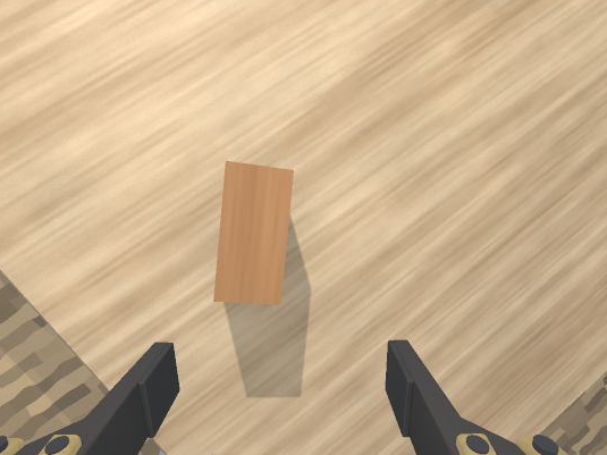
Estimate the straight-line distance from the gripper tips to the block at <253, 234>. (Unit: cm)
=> 5.5cm
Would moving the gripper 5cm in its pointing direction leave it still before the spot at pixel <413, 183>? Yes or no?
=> yes
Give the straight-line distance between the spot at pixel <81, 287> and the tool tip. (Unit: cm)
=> 11.2cm
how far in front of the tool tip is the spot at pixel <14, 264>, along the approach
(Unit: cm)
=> 3.5cm
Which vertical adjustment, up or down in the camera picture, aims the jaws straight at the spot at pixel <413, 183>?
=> up
